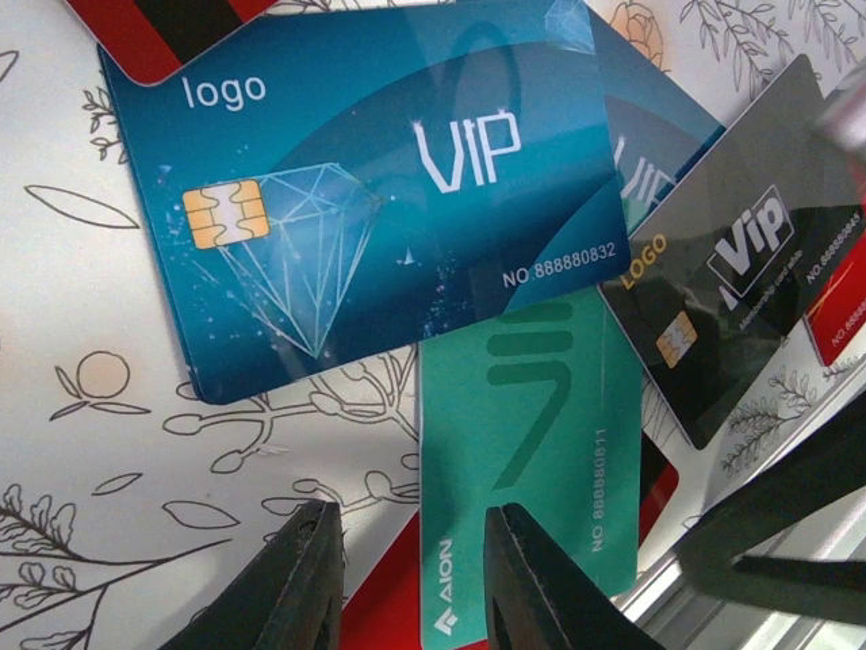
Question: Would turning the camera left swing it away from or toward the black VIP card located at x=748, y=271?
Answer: away from

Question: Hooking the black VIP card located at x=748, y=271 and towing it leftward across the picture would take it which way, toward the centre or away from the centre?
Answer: toward the centre

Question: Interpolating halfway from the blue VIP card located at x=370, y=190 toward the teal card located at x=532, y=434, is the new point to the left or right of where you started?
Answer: right

